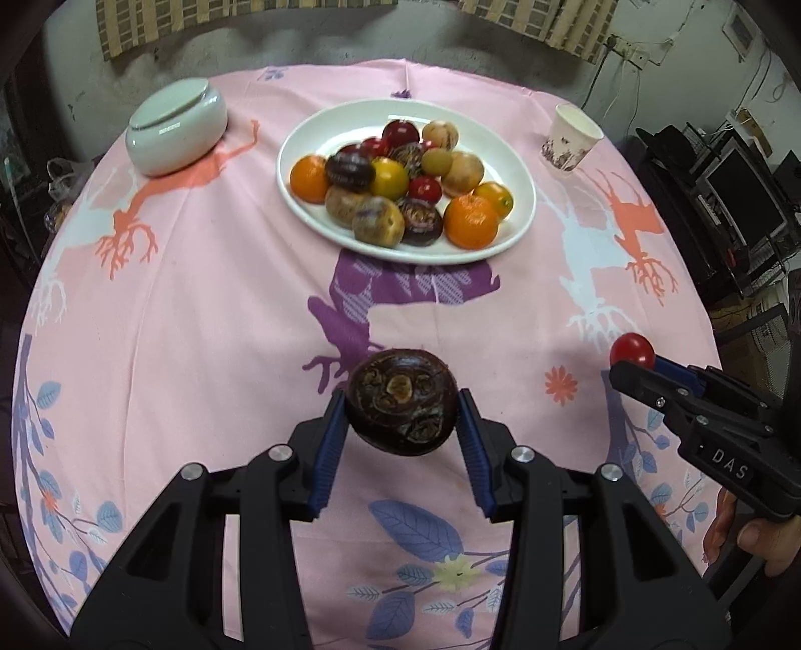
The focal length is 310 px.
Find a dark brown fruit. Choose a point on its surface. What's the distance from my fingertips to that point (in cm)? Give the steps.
Where the fingertips would meet: at (400, 398), depth ≈ 13.1 cm
Dark brown fruit: at (402, 409), depth ≈ 10.5 cm
Ahead = object depth - fingertip depth = 10.5 - 13.1 = -2.6 cm
Right of the fingertips ≈ 0.1 cm
Down from the fingertips ≈ -0.3 cm
Straight-line distance = √(ahead² + right² + down²) = √((-2.6)² + 0.1² + (-0.3)²) = 2.6 cm
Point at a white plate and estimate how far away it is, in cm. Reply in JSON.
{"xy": [521, 195], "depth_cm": 28.3}
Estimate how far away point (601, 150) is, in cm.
40.6
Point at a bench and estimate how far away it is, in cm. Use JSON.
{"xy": [211, 320], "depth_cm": 20.4}
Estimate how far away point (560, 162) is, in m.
0.331
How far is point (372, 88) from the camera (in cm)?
36.3
